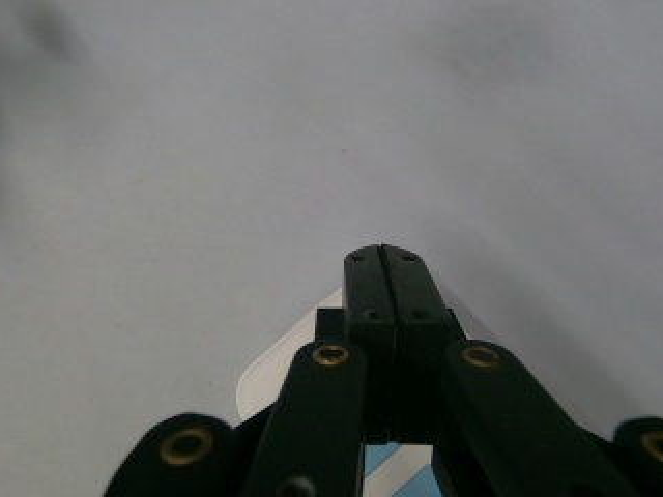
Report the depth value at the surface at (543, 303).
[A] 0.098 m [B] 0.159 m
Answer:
[B]
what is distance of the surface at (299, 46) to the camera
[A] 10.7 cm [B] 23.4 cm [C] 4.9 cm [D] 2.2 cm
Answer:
[B]
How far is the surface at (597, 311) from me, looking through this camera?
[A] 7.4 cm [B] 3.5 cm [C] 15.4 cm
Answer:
[C]
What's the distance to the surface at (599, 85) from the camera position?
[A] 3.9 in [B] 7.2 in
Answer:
[B]
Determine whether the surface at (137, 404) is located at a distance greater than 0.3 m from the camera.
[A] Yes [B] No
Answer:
[B]
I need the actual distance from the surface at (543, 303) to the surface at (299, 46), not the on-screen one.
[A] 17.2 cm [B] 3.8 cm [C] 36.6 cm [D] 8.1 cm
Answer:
[A]
